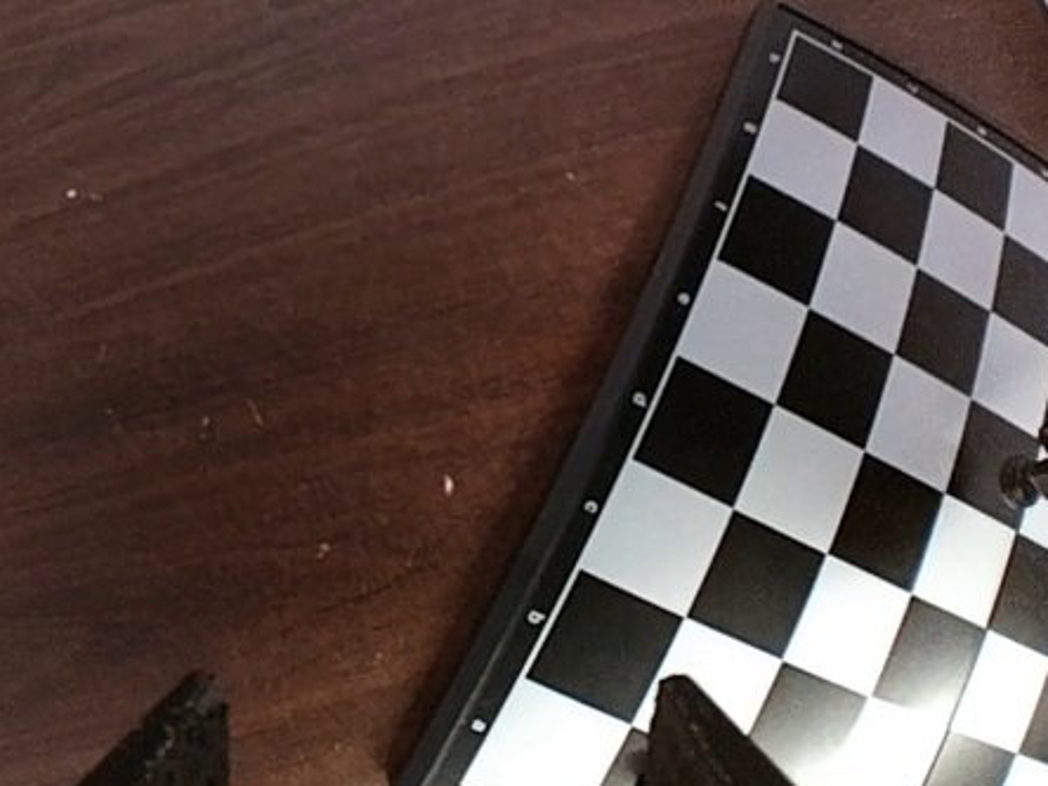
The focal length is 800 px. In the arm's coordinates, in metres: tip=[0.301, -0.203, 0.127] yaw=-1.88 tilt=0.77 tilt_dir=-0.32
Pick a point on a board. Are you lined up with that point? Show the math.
Board: at (775, 520)
Where the gripper would land if lowered straight down: (433, 646)
Error right in the picture ≈ 0.092 m
Error up in the picture ≈ 0.030 m
Picture right, in the arm's axes = (cos(yaw), sin(yaw)) = (cos(-1.88), sin(-1.88)) = (-0.304, -0.953)
Picture up, in the arm's axes = (-sin(yaw), cos(yaw)) = (0.953, -0.304)
Move = error right × picture right + error up × picture up = 0.092 × (-0.304, -0.953) + 0.030 × (0.953, -0.304) = (0.001, -0.097) m
New position = tip + move = (0.301, -0.203) + (0.001, -0.097) = (0.302, -0.300) m
Length of the move = √(0.001² + (-0.097)²) = 0.097 m
Lined up (within 0.02 m)? 0.097 ≥ 0.02, so no
